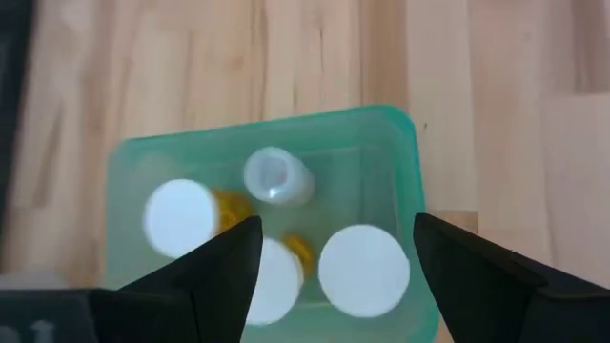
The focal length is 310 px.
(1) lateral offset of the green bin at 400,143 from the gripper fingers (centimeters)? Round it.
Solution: That's 6cm right.
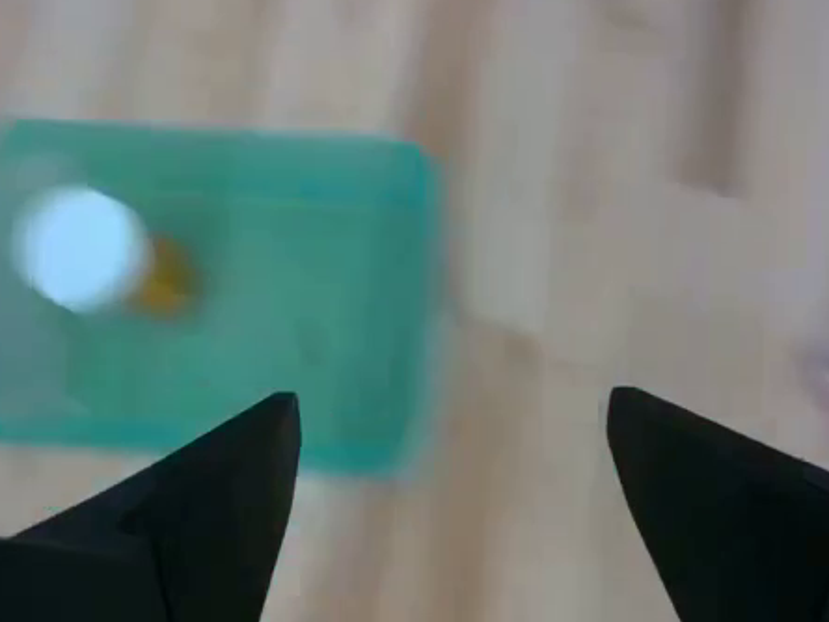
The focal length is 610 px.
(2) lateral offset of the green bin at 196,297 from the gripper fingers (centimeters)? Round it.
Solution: That's 11cm left.
